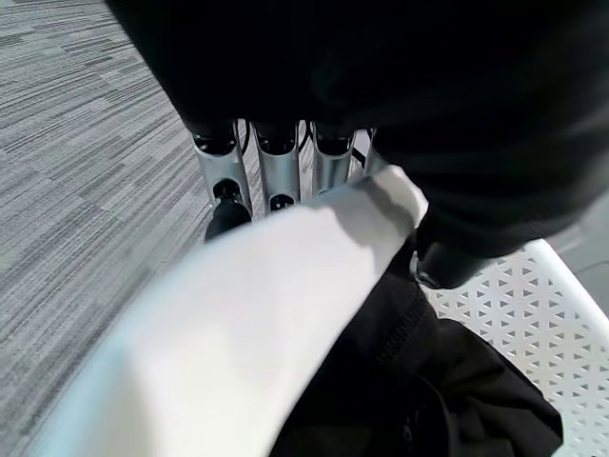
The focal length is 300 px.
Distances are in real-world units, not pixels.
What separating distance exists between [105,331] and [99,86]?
781 millimetres

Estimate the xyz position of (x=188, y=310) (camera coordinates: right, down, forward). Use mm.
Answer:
(-30, 16, 72)

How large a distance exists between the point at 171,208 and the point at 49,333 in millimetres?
405

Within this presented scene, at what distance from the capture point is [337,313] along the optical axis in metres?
0.090

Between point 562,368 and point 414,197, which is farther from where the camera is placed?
point 562,368

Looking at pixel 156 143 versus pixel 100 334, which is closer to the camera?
pixel 100 334

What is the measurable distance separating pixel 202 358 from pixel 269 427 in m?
0.023

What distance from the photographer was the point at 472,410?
0.170 meters

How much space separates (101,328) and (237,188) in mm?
620

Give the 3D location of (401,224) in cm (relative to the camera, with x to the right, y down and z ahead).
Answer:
(3.3, -0.8, 10.8)

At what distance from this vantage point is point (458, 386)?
17.6 centimetres

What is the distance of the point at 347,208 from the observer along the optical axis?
0.098 m

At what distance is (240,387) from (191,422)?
0.039 ft

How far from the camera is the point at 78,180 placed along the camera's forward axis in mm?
721

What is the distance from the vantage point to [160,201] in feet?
2.682

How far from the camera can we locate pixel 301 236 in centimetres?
8.8

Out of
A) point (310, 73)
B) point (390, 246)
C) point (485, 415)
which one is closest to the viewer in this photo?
point (310, 73)

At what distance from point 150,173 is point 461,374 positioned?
0.910m

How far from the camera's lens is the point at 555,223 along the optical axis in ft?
0.207

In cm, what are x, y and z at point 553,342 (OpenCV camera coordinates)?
(17.8, 7.1, 21.6)

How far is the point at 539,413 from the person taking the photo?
0.191 m

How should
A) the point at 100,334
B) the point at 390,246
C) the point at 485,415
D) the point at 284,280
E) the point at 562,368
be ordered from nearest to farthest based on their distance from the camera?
1. the point at 284,280
2. the point at 390,246
3. the point at 485,415
4. the point at 562,368
5. the point at 100,334

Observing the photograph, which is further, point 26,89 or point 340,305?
point 26,89
